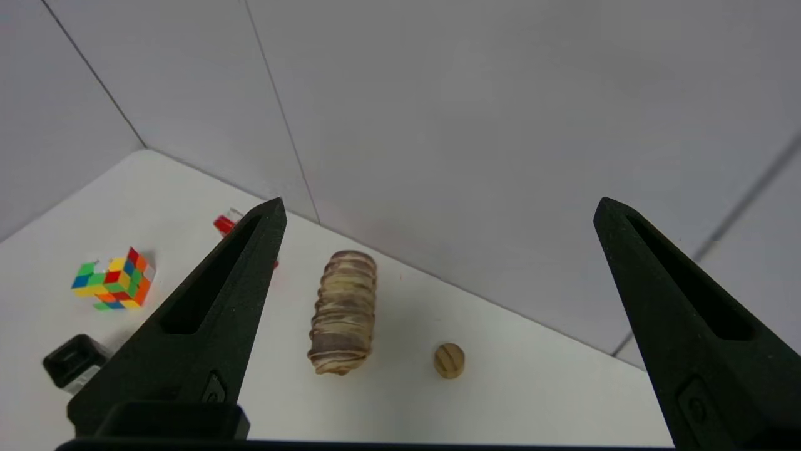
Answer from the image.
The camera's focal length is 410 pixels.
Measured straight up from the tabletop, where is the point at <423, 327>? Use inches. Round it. About 0 inches.
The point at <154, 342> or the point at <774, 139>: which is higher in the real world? The point at <154, 342>.
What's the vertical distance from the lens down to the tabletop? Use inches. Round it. About 17 inches.
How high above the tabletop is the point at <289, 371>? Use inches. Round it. About 0 inches.
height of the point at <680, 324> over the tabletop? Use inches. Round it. About 14 inches.
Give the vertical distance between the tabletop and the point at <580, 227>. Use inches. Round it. About 7 inches.
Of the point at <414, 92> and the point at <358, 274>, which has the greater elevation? The point at <414, 92>.
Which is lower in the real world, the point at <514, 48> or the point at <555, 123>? The point at <555, 123>.
